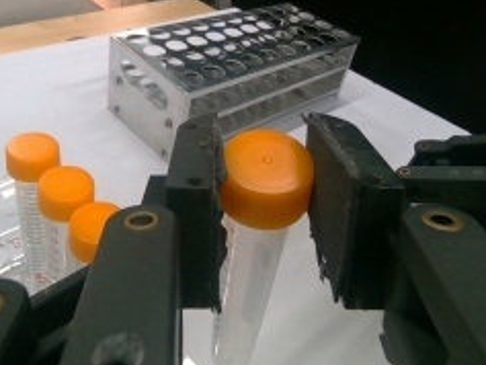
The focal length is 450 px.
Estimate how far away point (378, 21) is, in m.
1.114
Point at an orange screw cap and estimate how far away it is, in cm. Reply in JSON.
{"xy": [64, 187], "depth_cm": 16.6}
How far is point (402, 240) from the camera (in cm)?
7.1
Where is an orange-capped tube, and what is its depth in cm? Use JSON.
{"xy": [267, 185], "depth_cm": 9.5}
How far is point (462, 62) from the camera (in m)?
0.978
